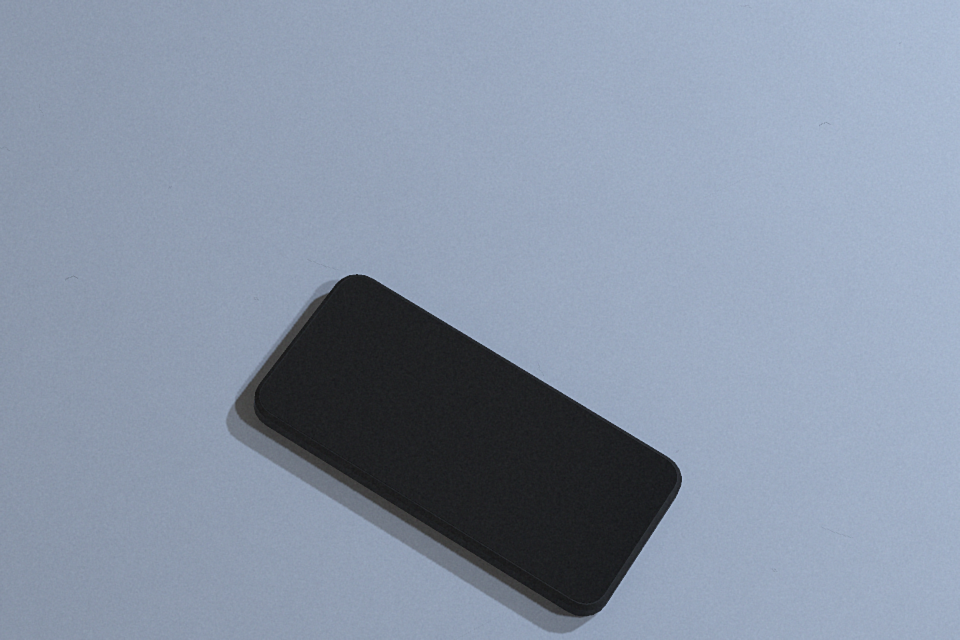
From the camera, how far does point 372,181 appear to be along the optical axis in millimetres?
1036

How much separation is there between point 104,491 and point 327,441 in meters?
0.077

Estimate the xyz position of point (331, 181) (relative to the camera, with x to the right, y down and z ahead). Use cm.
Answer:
(-5.4, -5.0, 103.3)

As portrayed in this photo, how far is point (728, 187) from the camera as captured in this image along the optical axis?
3.462ft

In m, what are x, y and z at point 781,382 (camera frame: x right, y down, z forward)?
(0.108, 0.022, 1.018)

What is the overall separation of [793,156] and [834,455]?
125 millimetres

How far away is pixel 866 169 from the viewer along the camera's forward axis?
1.067 meters

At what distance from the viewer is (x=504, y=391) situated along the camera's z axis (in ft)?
3.253

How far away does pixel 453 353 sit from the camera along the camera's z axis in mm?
996

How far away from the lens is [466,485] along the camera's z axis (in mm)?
972

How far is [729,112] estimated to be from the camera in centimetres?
107.2

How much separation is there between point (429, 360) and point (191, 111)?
0.440ft

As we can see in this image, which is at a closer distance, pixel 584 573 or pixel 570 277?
pixel 584 573

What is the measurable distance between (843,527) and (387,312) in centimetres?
17.6

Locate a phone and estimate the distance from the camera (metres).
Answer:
[469, 444], 0.979 metres

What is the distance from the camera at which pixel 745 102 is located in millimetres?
1075
